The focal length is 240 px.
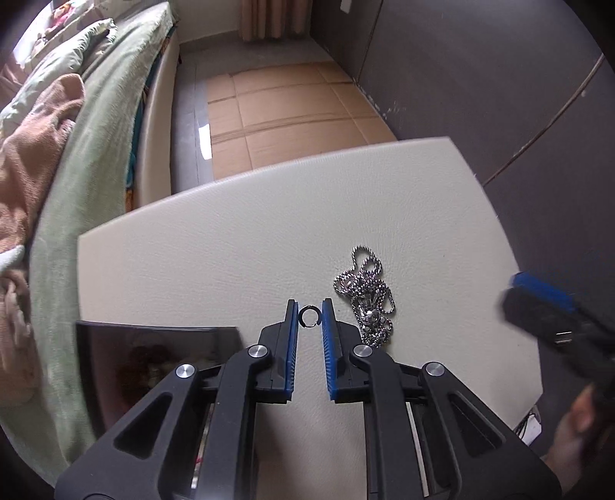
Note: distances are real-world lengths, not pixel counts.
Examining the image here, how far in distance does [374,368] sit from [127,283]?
0.19 metres

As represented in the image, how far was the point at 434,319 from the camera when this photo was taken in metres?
0.17

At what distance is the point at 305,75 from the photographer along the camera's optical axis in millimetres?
926

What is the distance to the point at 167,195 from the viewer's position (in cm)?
51.4

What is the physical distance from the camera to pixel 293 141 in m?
0.77

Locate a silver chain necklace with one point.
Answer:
(365, 296)

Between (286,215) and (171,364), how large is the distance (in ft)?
0.45

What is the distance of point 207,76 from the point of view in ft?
2.90

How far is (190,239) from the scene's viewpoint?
172mm

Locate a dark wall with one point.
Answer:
[499, 95]

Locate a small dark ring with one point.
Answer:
(308, 316)

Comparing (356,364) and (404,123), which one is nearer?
(356,364)

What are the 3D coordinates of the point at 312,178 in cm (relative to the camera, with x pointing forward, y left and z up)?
(20.0, -0.4, 6.0)

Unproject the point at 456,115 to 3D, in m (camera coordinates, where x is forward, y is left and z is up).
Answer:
(0.512, -0.435, 0.383)

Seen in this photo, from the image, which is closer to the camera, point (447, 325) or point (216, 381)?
point (216, 381)

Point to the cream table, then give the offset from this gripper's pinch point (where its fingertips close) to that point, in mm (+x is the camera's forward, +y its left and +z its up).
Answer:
(230, 246), offset (44, 58, 35)

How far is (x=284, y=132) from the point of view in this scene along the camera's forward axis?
2.571 ft

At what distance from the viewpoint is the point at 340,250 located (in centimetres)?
18.2

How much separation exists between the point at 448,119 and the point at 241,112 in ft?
2.45

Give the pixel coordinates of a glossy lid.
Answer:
[153,365]

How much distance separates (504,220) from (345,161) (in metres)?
0.56

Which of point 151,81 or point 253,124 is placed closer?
point 151,81
